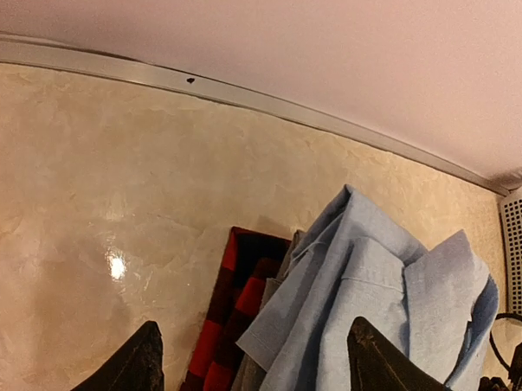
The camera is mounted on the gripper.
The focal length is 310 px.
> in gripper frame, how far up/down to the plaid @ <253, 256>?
down by 2.2 in
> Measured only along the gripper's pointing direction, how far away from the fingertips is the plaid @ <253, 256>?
about 4.3 in
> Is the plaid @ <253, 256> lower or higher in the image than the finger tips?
higher
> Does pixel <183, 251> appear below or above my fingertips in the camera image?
above
